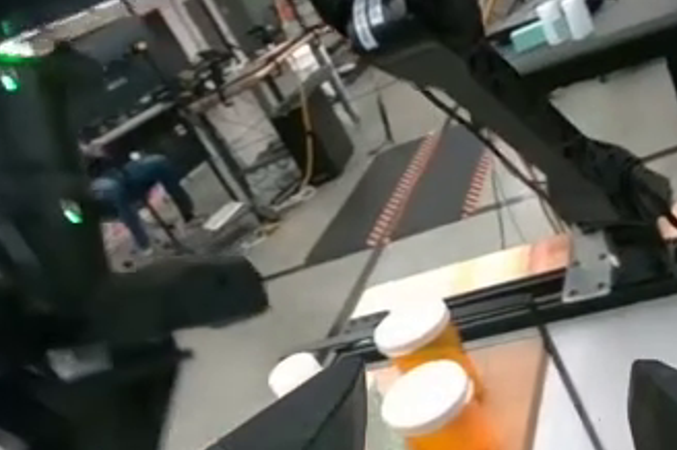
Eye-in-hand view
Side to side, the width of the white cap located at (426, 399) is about 4.5 cm.
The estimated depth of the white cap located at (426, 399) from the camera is 32.3 cm.
